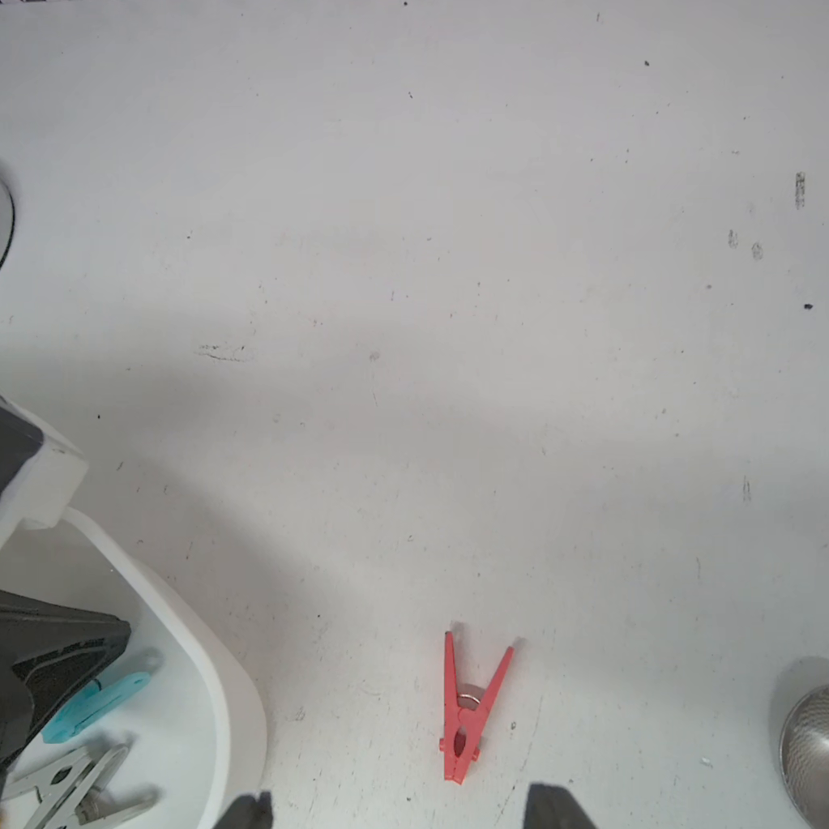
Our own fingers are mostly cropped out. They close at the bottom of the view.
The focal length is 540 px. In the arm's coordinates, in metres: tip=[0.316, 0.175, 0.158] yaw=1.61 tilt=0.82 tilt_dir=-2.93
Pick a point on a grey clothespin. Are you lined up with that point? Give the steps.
Grey clothespin: pixel (66, 820)
Going straight down, the gripper lands at: (422, 748)
Error right in the picture ≈ -0.159 m
Error up in the picture ≈ -0.031 m
Picture right, in the arm's axes = (cos(yaw), sin(yaw)) = (cos(1.61), sin(1.61)) = (-0.039, 0.999)
Picture up, in the arm's axes = (-sin(yaw), cos(yaw)) = (-0.999, -0.039)
Move = error right × picture right + error up × picture up = -0.159 × (-0.039, 0.999) + (-0.031) × (-0.999, -0.039) = (0.037, -0.158) m
Goal = tip + move = (0.316, 0.175) + (0.037, -0.158) = (0.353, 0.017) m
Length of the move = √(0.037² + (-0.158)²) = 0.162 m
Lined up (within 0.02 m)? 0.162 ≥ 0.02, so no
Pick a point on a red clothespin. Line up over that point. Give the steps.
Red clothespin: pixel (461, 719)
Going straight down, the gripper lands at: (422, 748)
Error right in the picture ≈ 0.017 m
Error up in the picture ≈ 0.011 m
Picture right, in the arm's axes = (cos(yaw), sin(yaw)) = (cos(1.61), sin(1.61)) = (-0.039, 0.999)
Picture up, in the arm's axes = (-sin(yaw), cos(yaw)) = (-0.999, -0.039)
Move = error right × picture right + error up × picture up = 0.017 × (-0.039, 0.999) + 0.011 × (-0.999, -0.039) = (-0.012, 0.017) m
Goal = tip + move = (0.316, 0.175) + (-0.012, 0.017) = (0.304, 0.192) m
Length of the move = √((-0.012)² + 0.017²) = 0.021 m
Lined up before the move (within 0.02 m)? 0.021 ≥ 0.02, so no
